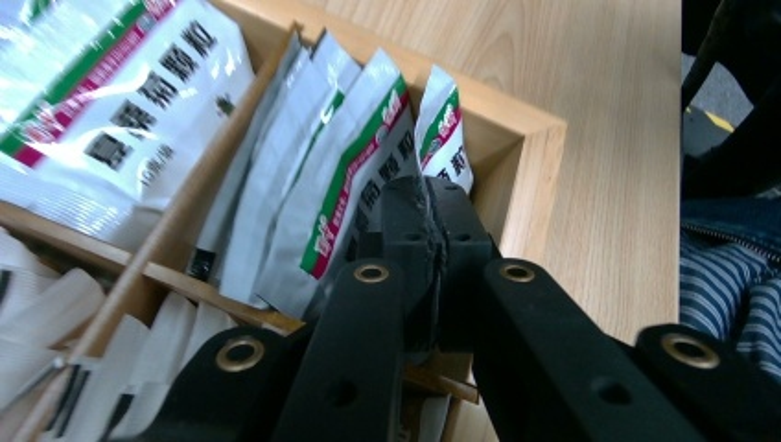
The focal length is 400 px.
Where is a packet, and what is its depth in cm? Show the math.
Position in the image: (441, 124)
Edges: (415, 136), (461, 128)
Span in the image = sqrt((461 - 415)^2 + (136 - 128)^2) = 47 px
True span: about 1.3 cm
Distance = focal length * true span / span in the image = 400 * 1.3 / 47 = 11.1 cm
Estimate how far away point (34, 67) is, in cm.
8.5
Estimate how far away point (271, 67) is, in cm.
10.1
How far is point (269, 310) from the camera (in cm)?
7.8
